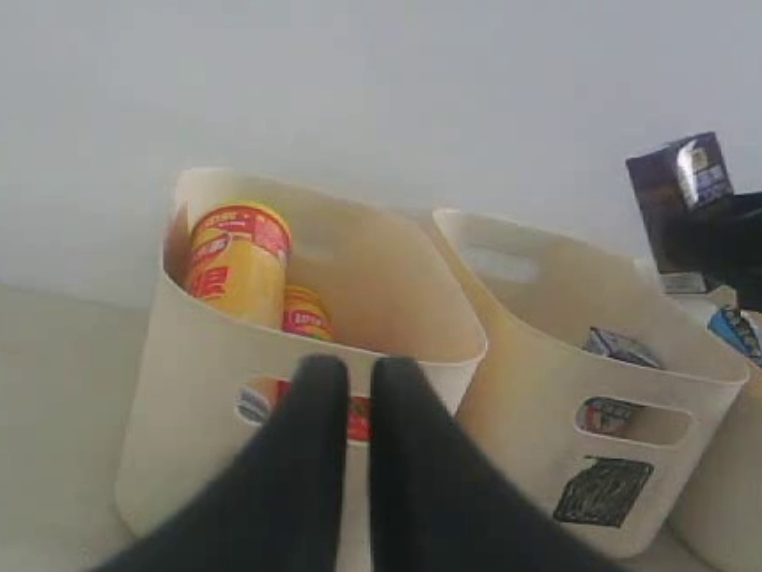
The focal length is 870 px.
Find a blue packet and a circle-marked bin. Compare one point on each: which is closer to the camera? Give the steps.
Blue packet: pixel (727, 324), depth ≈ 65.7 cm
Circle-marked bin: pixel (539, 286), depth ≈ 74.1 cm
Compare the depths: 65.7 < 74.1
Answer: blue packet
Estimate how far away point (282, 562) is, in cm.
6.5
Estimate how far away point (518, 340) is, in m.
0.509
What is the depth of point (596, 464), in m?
0.529
